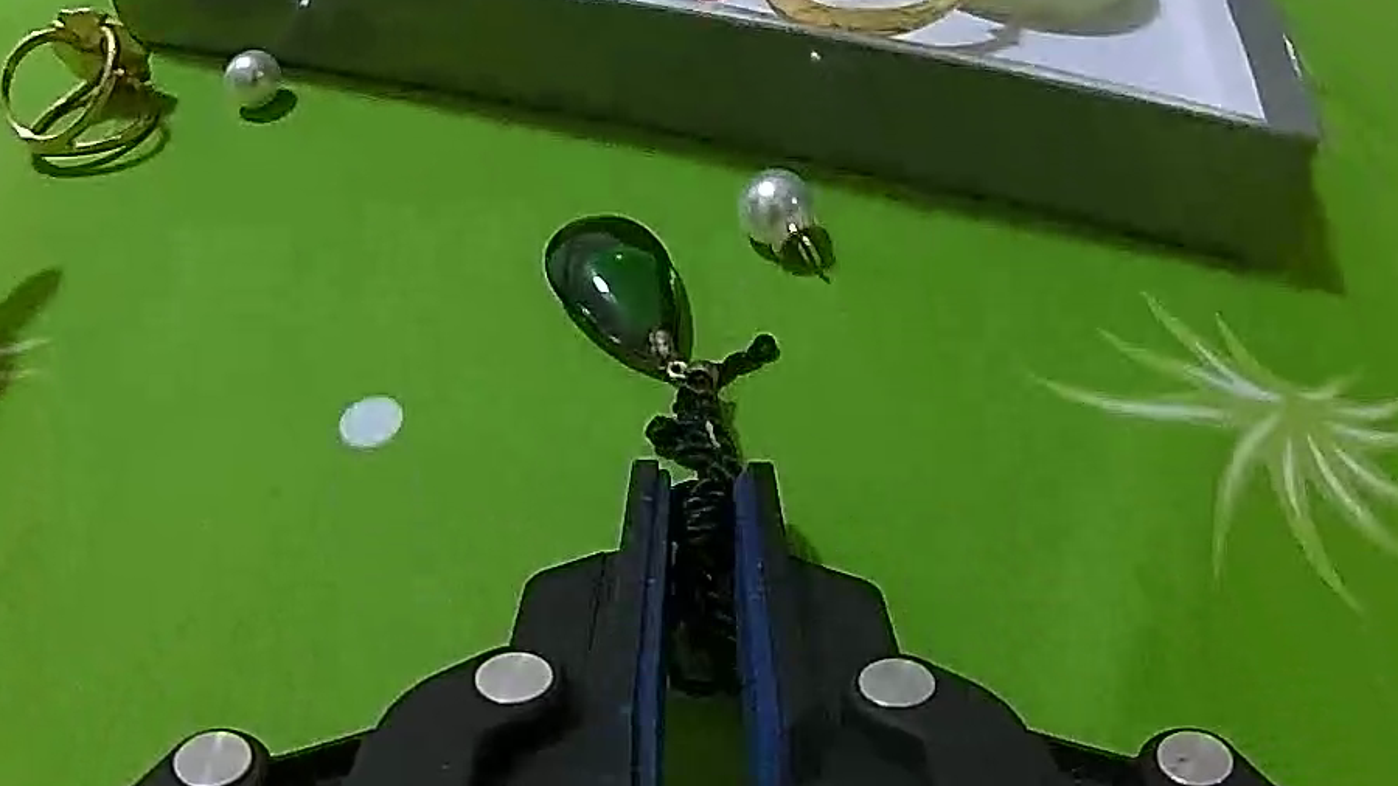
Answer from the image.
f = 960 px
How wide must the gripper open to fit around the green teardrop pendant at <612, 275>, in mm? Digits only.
19
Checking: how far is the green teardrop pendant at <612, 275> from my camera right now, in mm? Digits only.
157
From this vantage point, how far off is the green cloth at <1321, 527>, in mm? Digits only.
125
